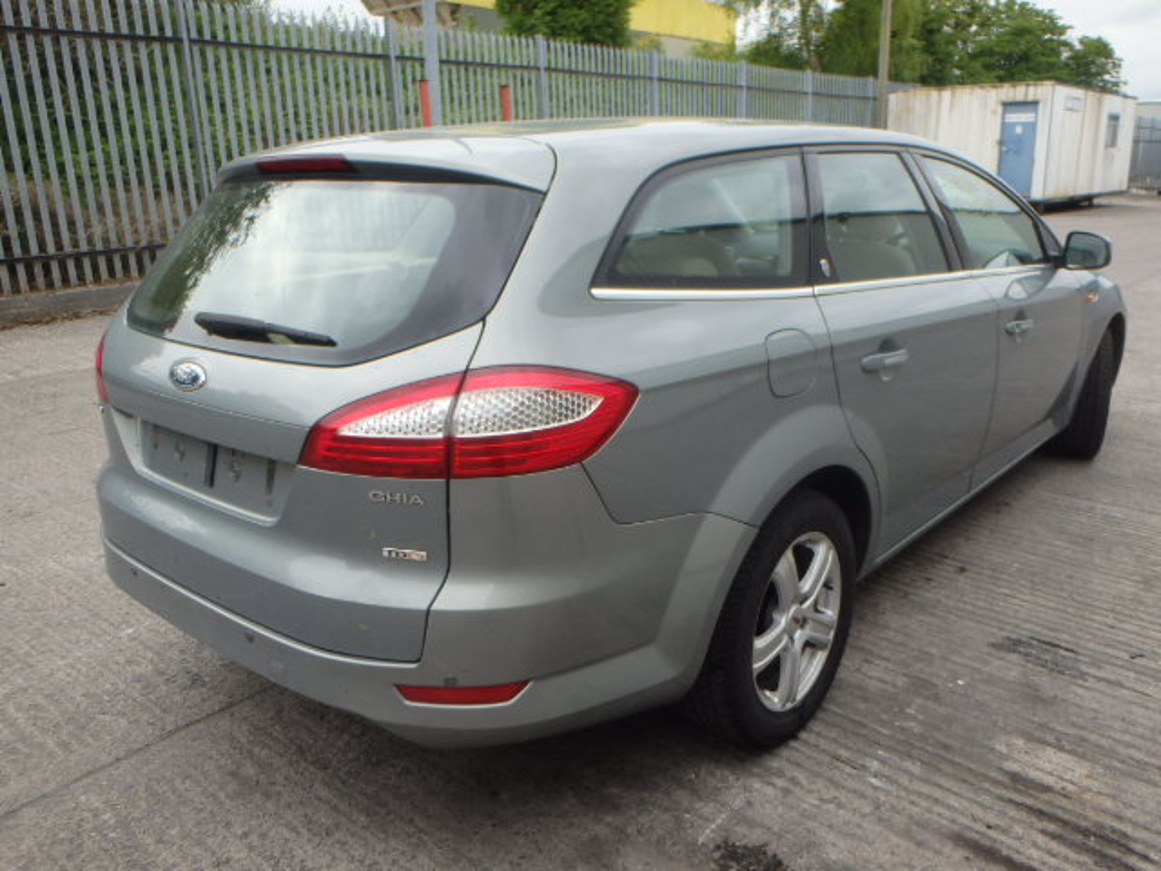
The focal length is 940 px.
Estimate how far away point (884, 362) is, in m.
2.337
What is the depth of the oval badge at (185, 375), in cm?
194.8
